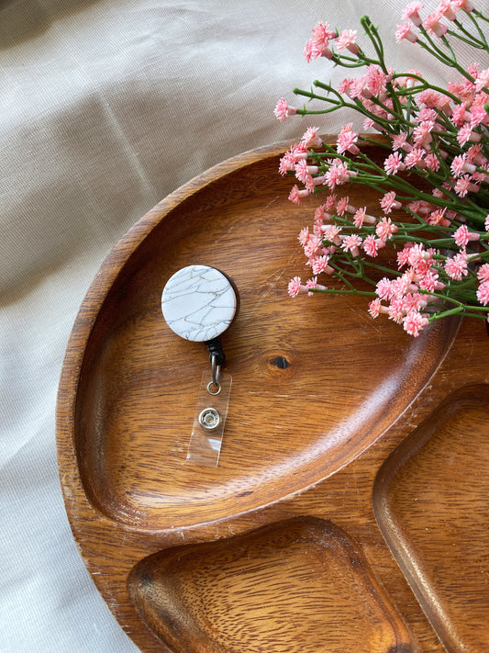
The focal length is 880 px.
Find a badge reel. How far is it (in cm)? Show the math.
Position in the image: (205, 324)
Opposite edges: (196, 265), (213, 466)
Apparent span = sqrt((213 - 196)^2 + (466 - 265)^2) = 202 px
Real span ≈ 9.0 cm
Depth = focal length * real span / apparent span = 880 * 9.0 / 202 = 39.2 cm
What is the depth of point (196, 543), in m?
0.383
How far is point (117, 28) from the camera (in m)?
0.449
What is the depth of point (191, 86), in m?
0.445
